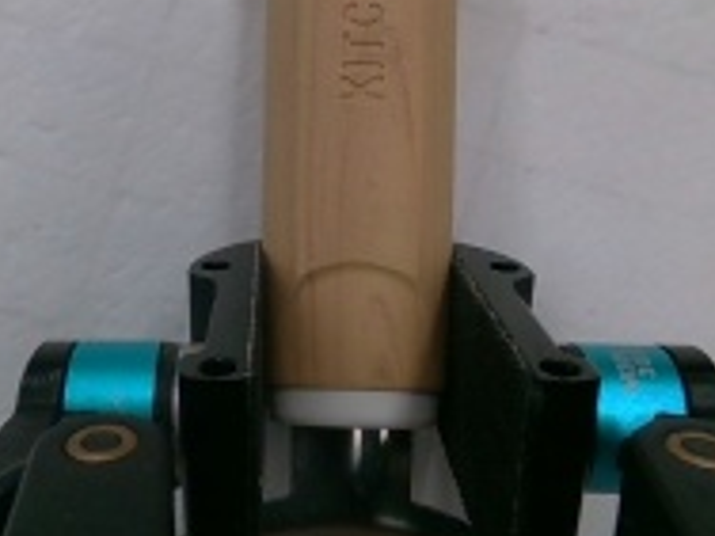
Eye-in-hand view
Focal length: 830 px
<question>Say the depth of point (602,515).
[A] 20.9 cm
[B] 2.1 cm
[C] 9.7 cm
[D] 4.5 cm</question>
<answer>[C]</answer>
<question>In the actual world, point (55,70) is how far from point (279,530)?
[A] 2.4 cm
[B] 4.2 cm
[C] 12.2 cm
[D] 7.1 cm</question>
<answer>[D]</answer>
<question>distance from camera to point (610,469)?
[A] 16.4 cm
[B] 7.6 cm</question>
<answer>[B]</answer>
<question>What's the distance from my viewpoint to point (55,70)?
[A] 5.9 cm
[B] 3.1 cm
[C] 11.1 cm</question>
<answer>[C]</answer>
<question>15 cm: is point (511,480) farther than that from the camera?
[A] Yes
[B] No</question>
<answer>[B]</answer>
